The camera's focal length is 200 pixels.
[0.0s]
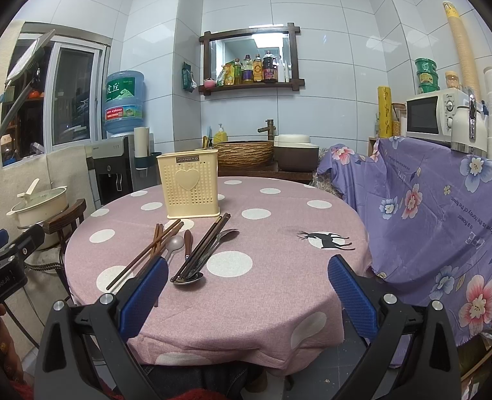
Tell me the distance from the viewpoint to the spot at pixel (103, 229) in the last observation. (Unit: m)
0.398 m.
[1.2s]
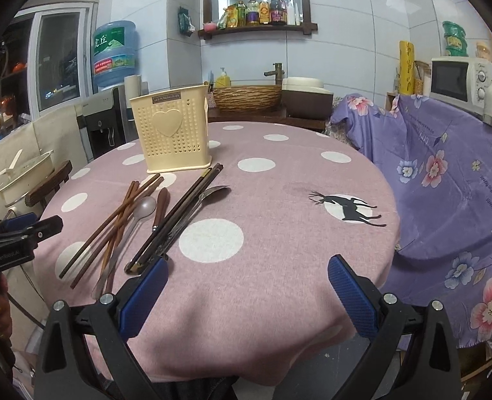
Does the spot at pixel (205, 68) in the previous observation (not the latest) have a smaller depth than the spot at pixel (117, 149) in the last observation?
No.
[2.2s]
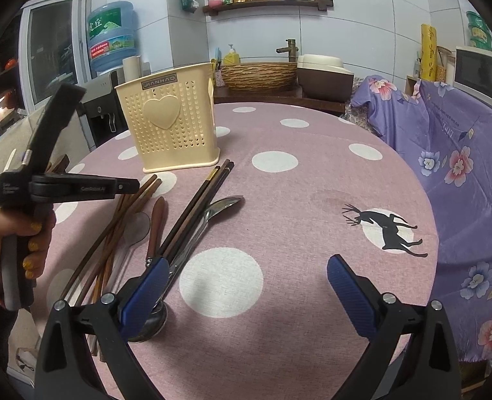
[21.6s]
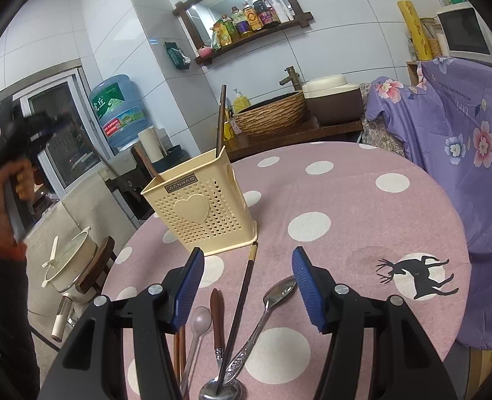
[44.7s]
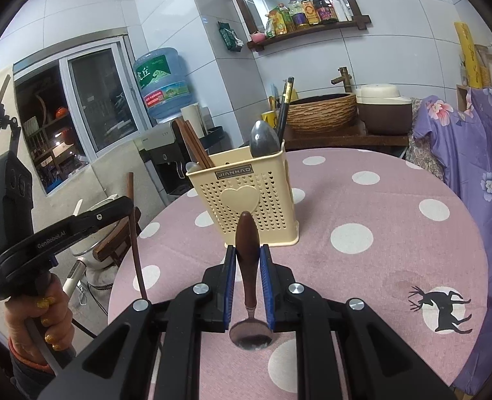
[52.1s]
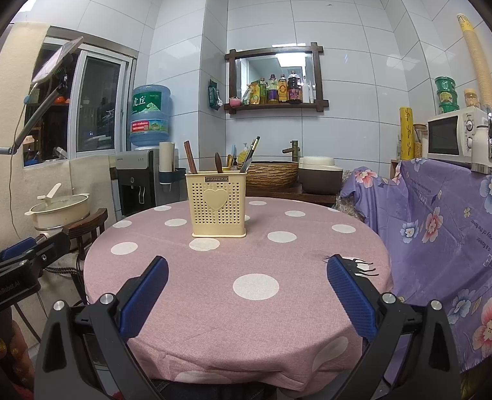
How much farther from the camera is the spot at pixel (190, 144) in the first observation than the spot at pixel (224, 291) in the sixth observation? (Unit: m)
1.042 m.
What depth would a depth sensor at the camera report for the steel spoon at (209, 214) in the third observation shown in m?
0.200 m.
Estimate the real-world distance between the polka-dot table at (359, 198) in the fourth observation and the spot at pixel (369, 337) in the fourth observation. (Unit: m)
0.235 m.
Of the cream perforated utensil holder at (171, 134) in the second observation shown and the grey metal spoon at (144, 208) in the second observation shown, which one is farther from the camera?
The cream perforated utensil holder.
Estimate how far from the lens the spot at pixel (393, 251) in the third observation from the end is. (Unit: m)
0.196 m.
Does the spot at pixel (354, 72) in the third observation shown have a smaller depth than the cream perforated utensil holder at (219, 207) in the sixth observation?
No.
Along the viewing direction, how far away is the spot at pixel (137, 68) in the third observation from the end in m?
0.808 m.
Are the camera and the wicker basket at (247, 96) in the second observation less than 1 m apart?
Yes.
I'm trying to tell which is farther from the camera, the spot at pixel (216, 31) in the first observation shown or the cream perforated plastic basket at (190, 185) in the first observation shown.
The spot at pixel (216, 31) in the first observation shown.
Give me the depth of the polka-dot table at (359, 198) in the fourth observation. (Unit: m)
0.306 m.
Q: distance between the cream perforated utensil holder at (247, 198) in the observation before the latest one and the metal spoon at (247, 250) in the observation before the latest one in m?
0.164 m.
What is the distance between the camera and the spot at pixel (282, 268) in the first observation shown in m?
0.281 m.
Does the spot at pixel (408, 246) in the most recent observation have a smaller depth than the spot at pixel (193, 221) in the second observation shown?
No.
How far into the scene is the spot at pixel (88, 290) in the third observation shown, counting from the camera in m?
0.140 m.
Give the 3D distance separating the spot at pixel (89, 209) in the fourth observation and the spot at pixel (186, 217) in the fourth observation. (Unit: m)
0.946 m.
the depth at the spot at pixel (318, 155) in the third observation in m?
0.308 m.
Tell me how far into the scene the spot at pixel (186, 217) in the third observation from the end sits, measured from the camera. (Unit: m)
0.301 m.
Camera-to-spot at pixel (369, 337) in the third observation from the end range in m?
0.132 m.
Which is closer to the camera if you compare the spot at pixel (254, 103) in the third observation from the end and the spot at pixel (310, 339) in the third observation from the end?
The spot at pixel (310, 339) in the third observation from the end.
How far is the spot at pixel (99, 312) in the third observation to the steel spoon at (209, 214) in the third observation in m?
0.153 m.
